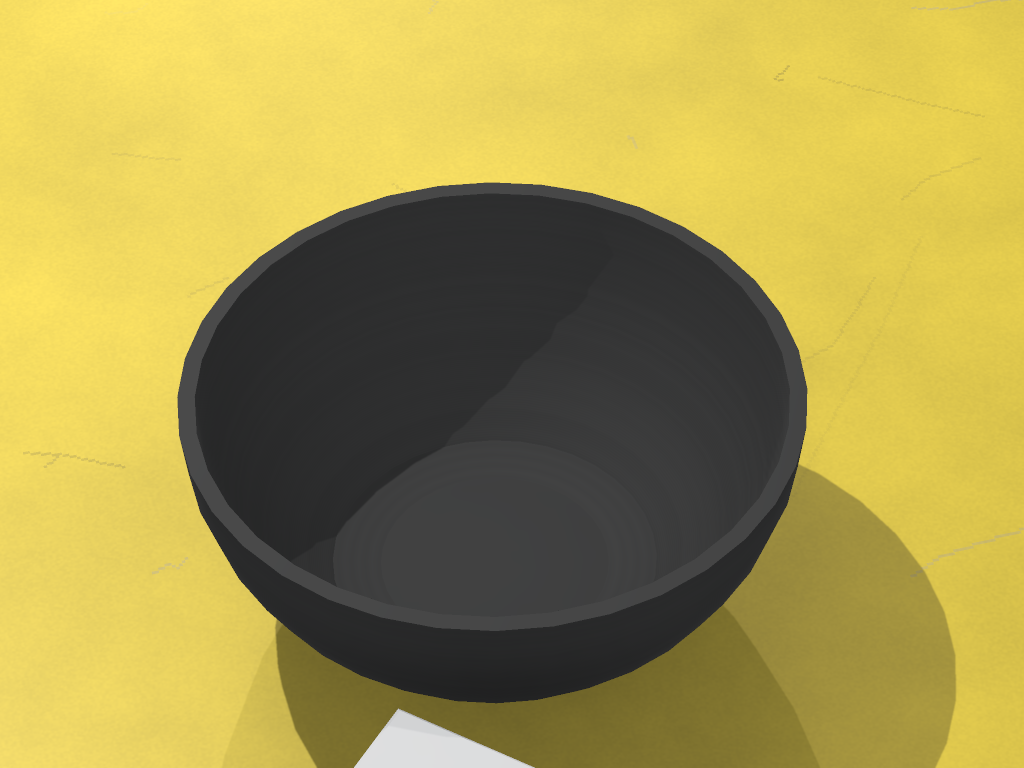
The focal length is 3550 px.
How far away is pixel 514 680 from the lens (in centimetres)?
58.5

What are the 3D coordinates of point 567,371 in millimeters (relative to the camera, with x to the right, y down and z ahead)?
(10, -2, 659)

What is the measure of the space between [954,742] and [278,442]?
13.2 cm

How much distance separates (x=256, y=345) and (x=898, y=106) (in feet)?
0.548

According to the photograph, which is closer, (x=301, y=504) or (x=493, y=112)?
(x=301, y=504)

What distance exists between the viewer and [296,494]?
64.1cm

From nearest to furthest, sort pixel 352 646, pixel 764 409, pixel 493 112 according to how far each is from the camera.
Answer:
pixel 352 646, pixel 764 409, pixel 493 112

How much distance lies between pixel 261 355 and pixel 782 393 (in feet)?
0.311

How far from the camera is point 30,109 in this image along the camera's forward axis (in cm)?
73.5

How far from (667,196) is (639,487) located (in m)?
0.087

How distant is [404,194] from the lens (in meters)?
0.646

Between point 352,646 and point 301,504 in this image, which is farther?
point 301,504

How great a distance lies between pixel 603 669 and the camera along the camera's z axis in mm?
589

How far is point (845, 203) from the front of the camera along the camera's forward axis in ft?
2.340

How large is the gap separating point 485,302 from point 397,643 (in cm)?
9.9

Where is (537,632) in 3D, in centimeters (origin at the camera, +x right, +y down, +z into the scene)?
(0.4, 4.0, 57.3)

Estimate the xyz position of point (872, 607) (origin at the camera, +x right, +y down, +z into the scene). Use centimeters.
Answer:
(6.5, 4.0, 63.7)

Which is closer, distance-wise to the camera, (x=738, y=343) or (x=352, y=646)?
(x=352, y=646)

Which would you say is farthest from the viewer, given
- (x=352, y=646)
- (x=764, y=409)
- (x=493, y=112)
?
(x=493, y=112)

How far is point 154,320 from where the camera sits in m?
0.691

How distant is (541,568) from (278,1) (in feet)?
0.577

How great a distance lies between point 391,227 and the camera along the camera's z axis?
647 millimetres

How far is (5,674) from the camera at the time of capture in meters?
0.627
